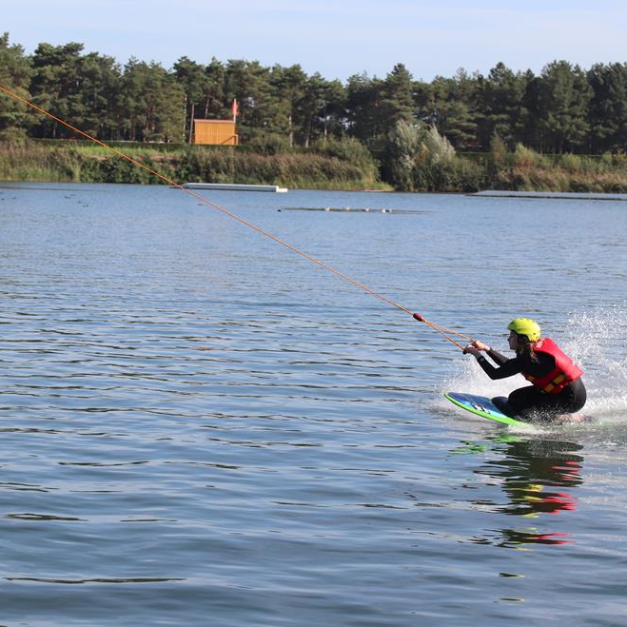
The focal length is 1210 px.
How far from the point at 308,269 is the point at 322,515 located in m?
22.9

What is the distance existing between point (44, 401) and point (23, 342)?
4.39 metres

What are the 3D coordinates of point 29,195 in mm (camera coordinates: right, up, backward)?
(-16337, 6798, -69704)

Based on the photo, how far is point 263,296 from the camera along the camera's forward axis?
25310 mm

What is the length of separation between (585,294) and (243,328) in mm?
10529

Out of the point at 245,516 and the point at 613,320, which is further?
the point at 613,320

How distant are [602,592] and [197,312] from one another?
14869 mm

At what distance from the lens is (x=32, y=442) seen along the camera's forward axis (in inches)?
453

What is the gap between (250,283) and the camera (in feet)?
91.9

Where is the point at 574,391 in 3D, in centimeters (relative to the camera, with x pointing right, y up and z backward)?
(285, -85, -1324)

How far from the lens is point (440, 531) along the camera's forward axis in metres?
9.21

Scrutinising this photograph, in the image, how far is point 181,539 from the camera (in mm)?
8662

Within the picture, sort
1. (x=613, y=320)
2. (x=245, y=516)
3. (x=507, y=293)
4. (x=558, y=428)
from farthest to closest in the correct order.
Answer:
(x=507, y=293) > (x=613, y=320) > (x=558, y=428) > (x=245, y=516)

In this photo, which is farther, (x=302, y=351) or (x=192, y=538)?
(x=302, y=351)

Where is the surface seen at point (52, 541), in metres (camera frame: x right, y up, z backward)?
(-1.84, -1.61, -8.54)

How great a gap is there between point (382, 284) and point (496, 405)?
596 inches

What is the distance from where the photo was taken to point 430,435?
12.8m

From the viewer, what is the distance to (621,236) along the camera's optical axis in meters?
50.8

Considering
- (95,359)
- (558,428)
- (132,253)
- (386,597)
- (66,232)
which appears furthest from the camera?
(66,232)

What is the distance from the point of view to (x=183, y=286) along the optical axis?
2660 centimetres

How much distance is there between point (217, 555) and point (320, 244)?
3338cm

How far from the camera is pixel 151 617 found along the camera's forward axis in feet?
23.7

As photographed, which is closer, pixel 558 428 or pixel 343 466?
pixel 343 466
